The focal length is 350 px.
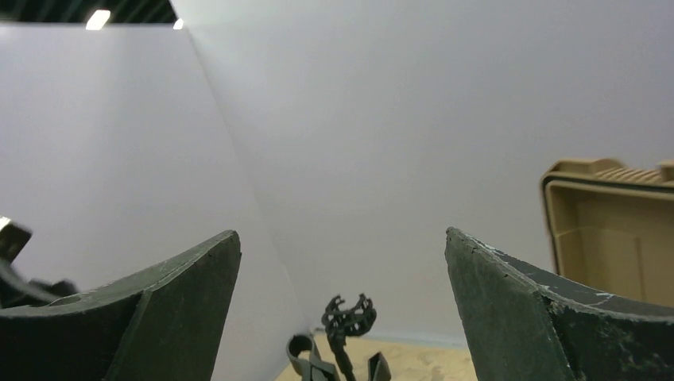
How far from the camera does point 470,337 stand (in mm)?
124

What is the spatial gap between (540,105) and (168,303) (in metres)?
0.586

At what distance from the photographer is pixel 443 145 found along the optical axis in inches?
25.08

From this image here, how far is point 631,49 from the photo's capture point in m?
0.450

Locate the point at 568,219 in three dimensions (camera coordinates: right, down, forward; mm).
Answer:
(235, 25, 356)

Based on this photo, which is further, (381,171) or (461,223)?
(381,171)

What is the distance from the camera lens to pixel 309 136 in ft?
2.631

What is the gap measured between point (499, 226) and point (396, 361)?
381 millimetres

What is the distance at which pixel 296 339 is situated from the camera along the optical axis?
0.523 m

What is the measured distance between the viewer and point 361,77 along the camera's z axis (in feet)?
2.232

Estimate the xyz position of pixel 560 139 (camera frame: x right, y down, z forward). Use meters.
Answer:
(0.337, -0.087, 0.530)

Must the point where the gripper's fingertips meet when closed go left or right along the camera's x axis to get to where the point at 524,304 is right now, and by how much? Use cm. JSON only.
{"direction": "right", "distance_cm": 4.8}

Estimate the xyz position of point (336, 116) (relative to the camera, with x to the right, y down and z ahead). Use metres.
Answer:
(-0.015, -0.170, 0.743)

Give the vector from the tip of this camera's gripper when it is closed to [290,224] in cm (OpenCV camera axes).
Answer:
(-14.2, 5.3, 79.2)

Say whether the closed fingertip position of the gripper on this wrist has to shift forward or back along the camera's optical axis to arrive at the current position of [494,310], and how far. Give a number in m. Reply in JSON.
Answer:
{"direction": "back", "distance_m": 0.043}

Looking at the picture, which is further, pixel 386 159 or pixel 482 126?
pixel 386 159

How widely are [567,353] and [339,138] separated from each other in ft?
2.316

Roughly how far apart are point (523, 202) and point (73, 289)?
26.16 inches

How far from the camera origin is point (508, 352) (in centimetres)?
9.6

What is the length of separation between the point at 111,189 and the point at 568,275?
0.806 m

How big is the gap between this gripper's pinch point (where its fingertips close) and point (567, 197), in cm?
30.4

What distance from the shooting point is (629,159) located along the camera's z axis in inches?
19.26

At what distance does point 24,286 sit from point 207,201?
0.592 m

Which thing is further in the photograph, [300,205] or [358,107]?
[300,205]

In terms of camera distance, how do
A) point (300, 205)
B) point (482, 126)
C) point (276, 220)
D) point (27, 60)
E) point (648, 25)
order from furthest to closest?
point (276, 220), point (300, 205), point (27, 60), point (482, 126), point (648, 25)

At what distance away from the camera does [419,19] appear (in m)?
0.585

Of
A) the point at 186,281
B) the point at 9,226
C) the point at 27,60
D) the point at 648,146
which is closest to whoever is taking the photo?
the point at 186,281
